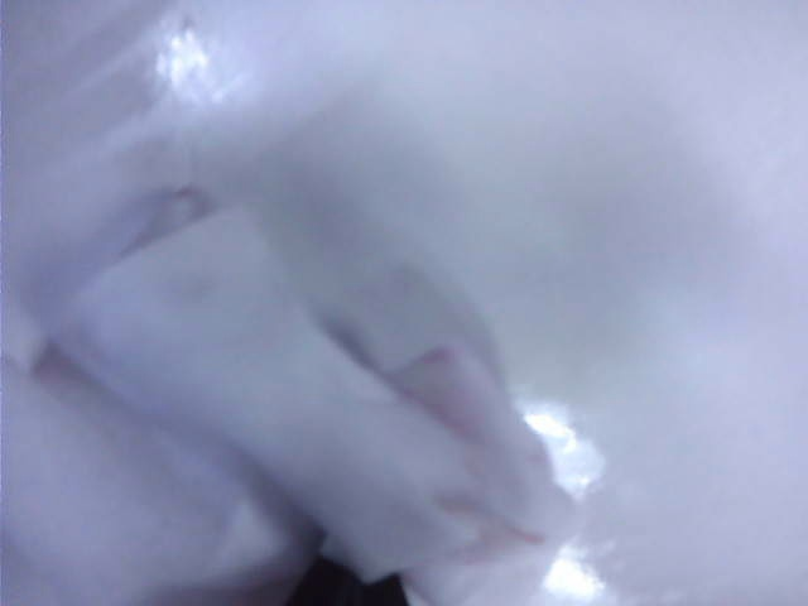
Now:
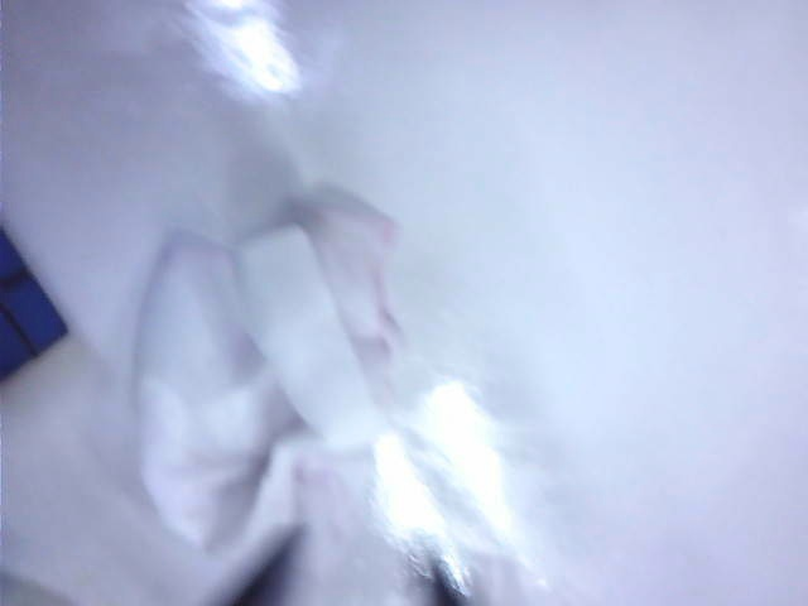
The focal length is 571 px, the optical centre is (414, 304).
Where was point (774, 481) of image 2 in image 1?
out of view
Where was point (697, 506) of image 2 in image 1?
out of view
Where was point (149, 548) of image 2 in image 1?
out of view
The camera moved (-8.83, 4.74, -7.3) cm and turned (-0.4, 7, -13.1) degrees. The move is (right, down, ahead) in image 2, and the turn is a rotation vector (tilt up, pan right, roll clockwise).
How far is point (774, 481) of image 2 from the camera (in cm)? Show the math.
Same point in image 1: out of view, so can't triangulate
Depth ≈ 20.2 cm
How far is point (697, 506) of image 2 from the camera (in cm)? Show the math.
Same point in image 1: out of view, so can't triangulate
Depth ≈ 20.2 cm
